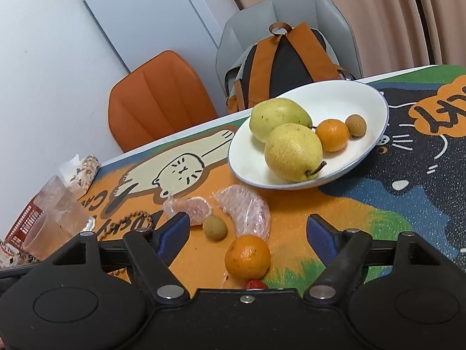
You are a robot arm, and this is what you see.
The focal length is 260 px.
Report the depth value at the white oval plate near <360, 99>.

~308mm

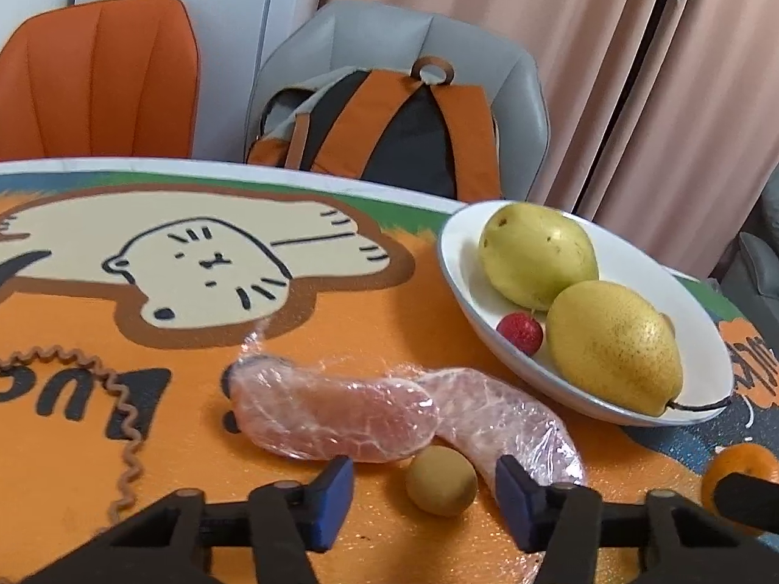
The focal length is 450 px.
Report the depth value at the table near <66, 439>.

~144mm

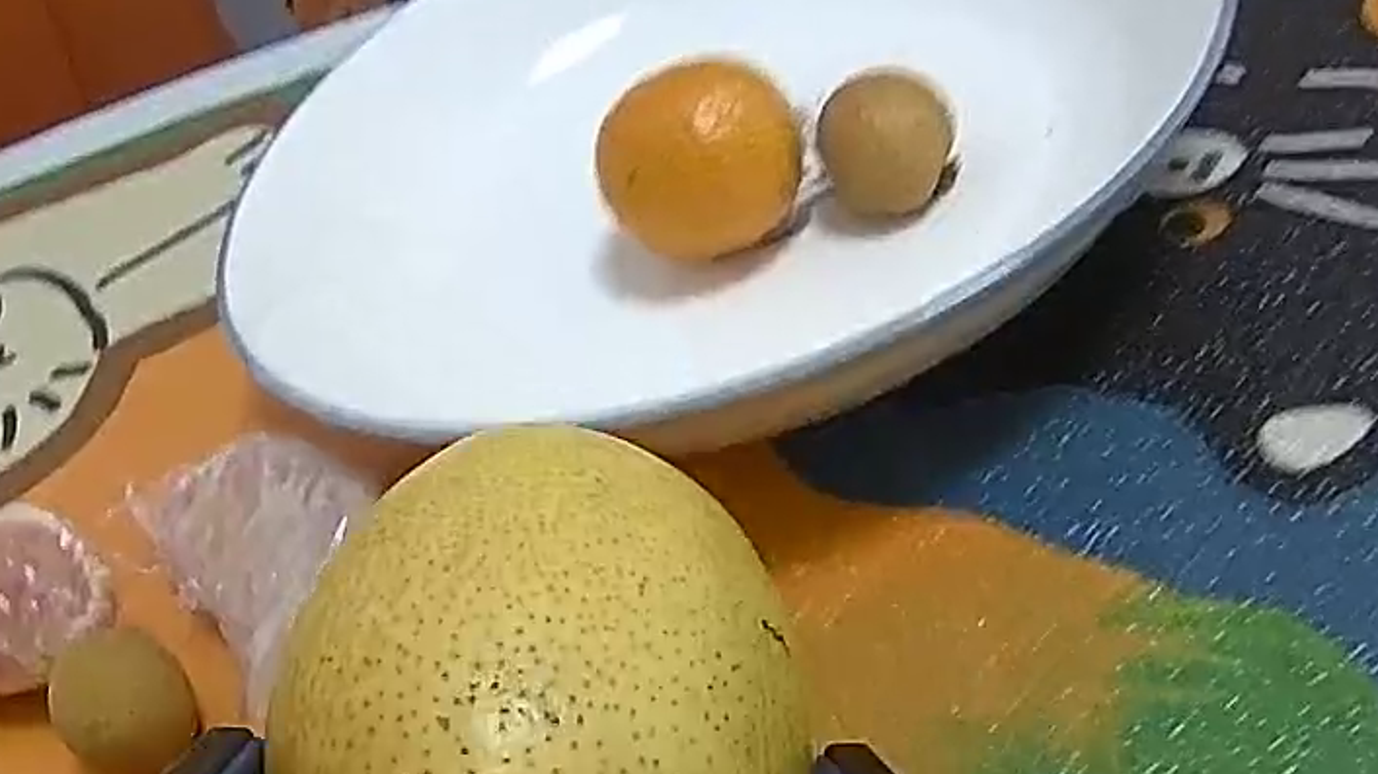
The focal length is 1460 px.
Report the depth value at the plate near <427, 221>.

~314mm

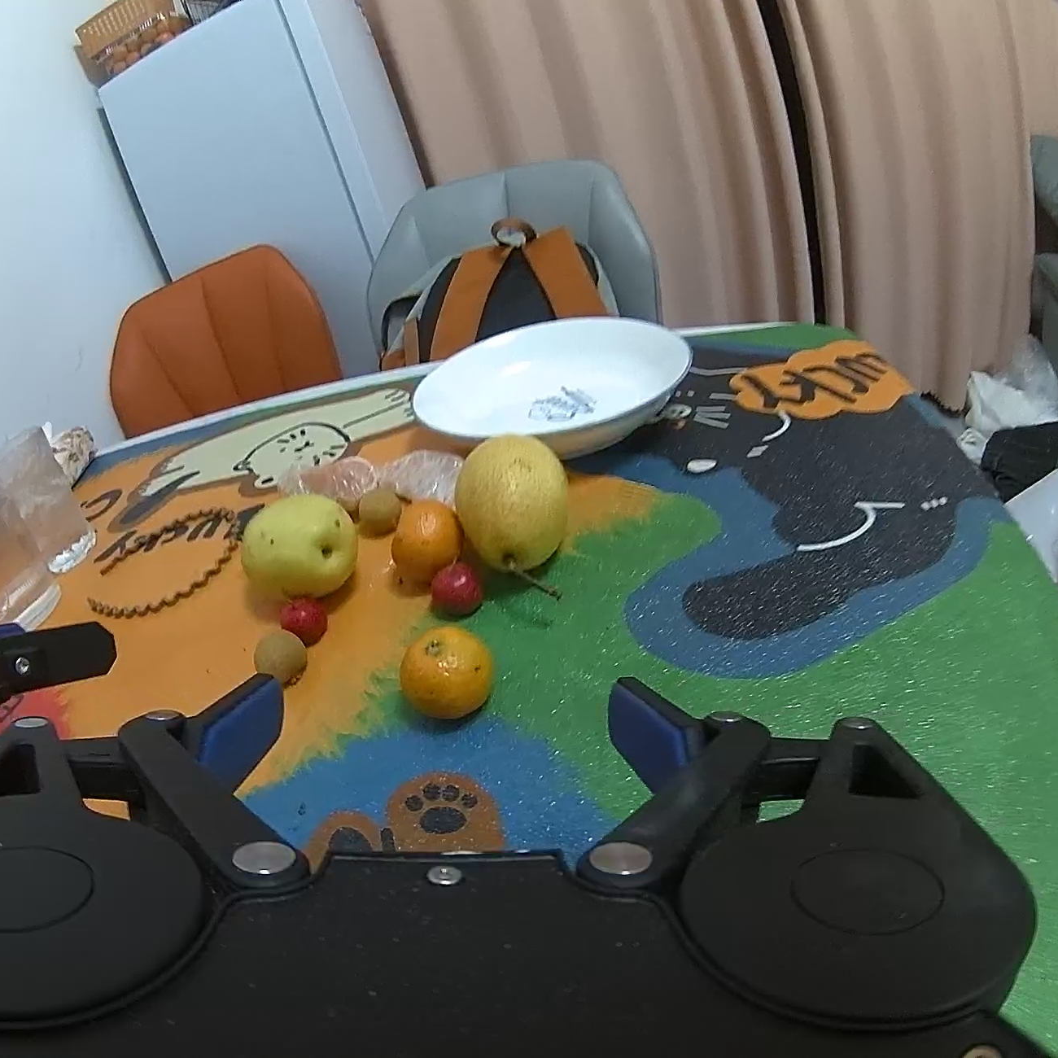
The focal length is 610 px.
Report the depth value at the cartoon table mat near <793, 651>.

~224mm

